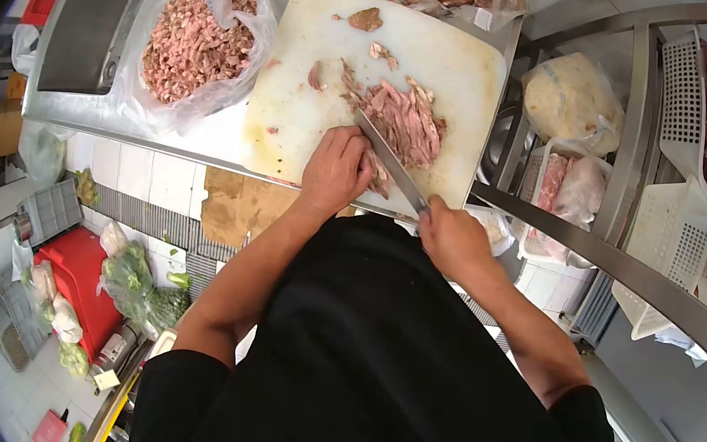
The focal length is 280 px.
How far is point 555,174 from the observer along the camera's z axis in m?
0.52

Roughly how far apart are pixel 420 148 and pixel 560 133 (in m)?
0.38

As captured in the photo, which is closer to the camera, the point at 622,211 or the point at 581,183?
the point at 622,211

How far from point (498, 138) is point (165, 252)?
1.88 metres

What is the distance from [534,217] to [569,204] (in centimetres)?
14.0

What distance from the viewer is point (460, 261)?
31.4 cm

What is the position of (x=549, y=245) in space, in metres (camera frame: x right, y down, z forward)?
(0.484, 0.058, 0.567)

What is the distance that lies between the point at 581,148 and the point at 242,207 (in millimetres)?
1427

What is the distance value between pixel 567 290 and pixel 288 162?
225.1cm

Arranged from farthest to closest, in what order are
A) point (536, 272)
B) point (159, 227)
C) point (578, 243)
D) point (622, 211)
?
point (536, 272) → point (159, 227) → point (578, 243) → point (622, 211)

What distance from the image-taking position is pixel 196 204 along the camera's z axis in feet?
4.44

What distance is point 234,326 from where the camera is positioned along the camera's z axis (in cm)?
30.2

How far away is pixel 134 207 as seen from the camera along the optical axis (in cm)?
136.9

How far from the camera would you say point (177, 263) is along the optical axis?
146.5 centimetres

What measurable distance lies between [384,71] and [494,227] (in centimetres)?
118.0

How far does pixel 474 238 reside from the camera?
0.32 m

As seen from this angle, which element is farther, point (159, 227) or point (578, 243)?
point (159, 227)

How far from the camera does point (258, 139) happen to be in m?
0.42

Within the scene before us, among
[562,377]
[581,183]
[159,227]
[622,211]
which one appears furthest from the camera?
[159,227]

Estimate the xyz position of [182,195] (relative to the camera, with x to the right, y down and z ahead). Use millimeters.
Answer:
(-965, -148, 1351)

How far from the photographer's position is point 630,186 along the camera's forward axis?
0.858 feet

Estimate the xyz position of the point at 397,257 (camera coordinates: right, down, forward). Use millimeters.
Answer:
(65, 55, 411)

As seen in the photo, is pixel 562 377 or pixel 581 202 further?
pixel 581 202
